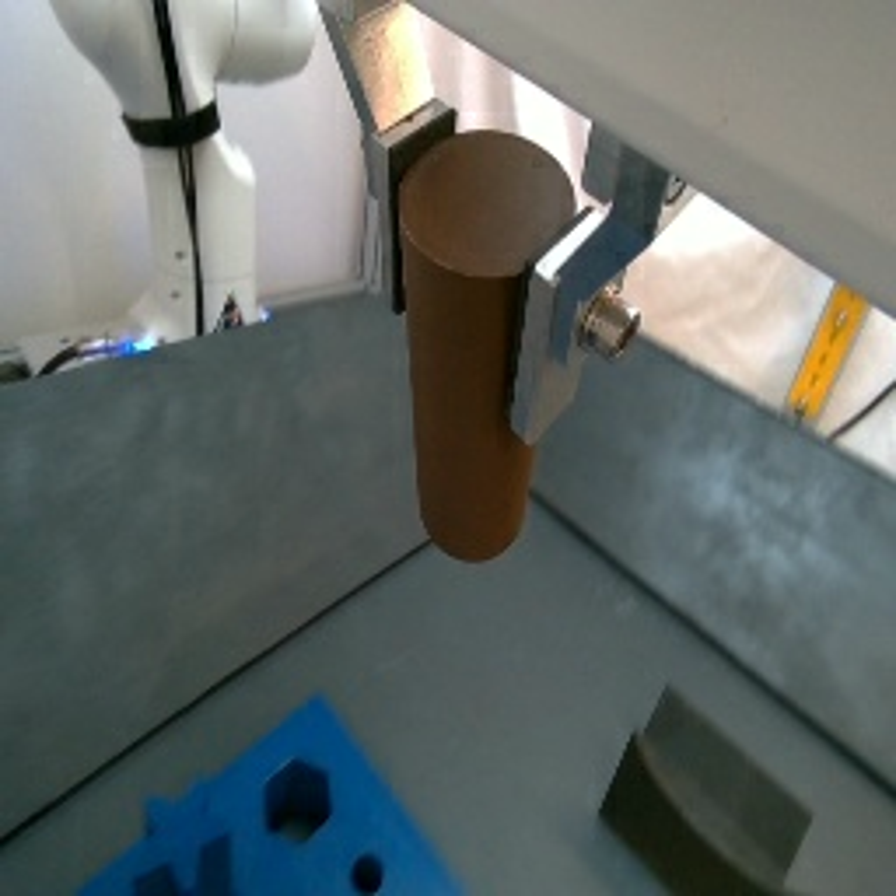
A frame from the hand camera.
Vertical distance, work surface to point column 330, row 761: 50 millimetres
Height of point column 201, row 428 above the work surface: 119 millimetres
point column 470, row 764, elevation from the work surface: 0 millimetres
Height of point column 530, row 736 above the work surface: 0 millimetres
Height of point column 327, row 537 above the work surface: 41 millimetres
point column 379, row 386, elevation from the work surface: 108 millimetres
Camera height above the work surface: 372 millimetres
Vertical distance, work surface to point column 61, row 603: 73 millimetres
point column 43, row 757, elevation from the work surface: 22 millimetres
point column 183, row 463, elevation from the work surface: 107 millimetres
